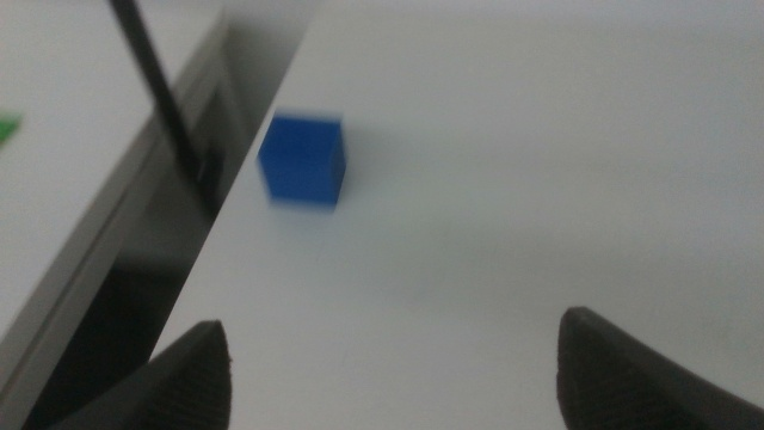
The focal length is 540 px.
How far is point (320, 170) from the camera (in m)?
0.374
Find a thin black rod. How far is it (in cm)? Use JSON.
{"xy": [156, 83], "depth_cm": 44.7}
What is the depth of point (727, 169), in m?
0.417
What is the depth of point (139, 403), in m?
0.081
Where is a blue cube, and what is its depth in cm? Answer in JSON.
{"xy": [303, 160], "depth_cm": 36.8}
